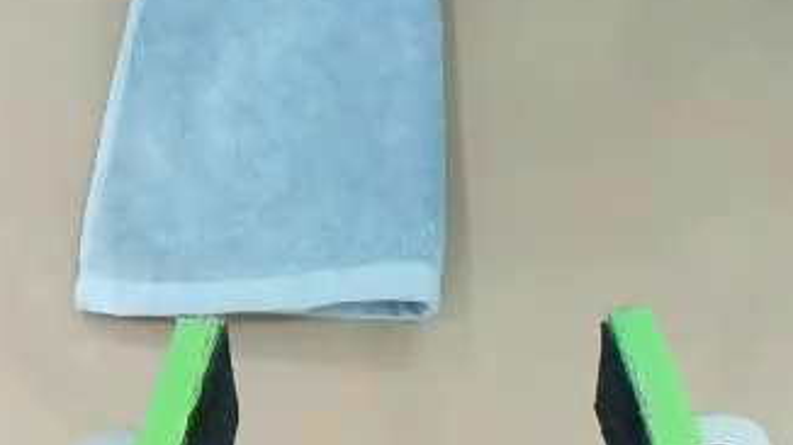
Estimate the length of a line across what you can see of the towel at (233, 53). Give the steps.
Actual span ≈ 17.8 cm
Opposite edges: (120, 52), (441, 55)
Span in pixels = √((441 − 120)² + (55 − 52)²) = 321 px
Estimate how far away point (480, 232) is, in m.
0.430
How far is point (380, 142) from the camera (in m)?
0.449
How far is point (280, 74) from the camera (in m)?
0.469
